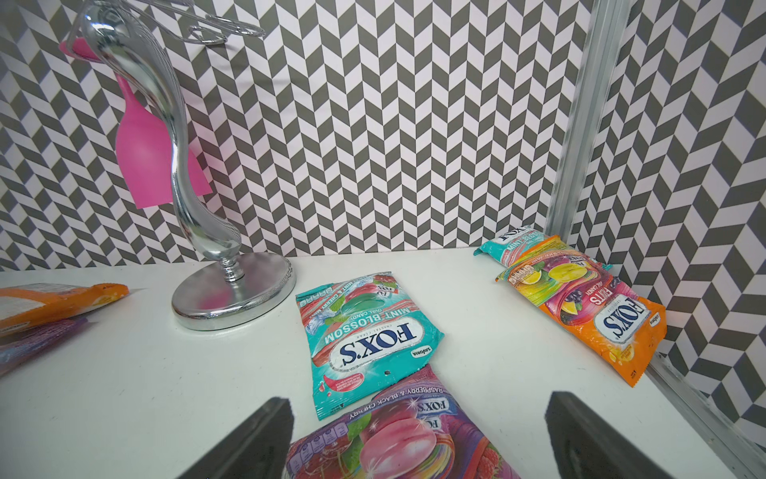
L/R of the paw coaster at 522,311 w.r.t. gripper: No paw coaster visible
